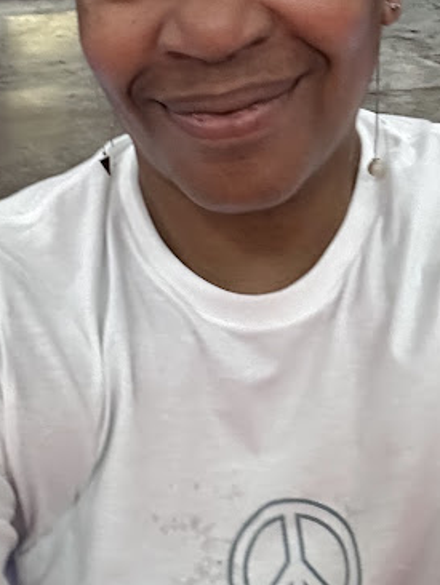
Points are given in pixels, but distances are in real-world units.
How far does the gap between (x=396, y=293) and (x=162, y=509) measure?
0.26 metres

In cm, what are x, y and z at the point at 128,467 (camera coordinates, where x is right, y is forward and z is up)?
(-7, 87, -14)

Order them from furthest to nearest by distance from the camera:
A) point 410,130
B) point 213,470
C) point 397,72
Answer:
1. point 397,72
2. point 410,130
3. point 213,470

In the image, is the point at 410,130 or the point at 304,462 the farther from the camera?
the point at 410,130

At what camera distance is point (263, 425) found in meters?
0.87

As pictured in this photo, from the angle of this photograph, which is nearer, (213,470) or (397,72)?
(213,470)

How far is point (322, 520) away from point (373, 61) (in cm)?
39

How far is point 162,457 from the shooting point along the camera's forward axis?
871 millimetres

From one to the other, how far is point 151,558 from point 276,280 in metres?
0.25

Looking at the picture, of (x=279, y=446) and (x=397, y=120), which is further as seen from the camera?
(x=397, y=120)

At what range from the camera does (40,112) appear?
4.05 metres

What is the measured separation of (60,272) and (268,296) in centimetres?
18

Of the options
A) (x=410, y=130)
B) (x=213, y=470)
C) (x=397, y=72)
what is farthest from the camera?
(x=397, y=72)

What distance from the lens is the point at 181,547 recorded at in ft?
2.84

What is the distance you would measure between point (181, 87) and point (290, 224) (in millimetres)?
166

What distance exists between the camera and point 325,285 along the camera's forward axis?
2.96 feet

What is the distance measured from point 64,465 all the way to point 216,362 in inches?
5.9

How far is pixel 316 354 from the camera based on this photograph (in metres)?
0.89

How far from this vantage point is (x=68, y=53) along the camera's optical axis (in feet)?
15.2

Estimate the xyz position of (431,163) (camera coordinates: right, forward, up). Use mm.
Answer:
(197, 983, 120)

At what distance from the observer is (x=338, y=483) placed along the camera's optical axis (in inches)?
34.5

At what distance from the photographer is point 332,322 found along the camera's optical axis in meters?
0.90

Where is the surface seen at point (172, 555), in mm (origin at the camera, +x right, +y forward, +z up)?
(-39, 867, -209)
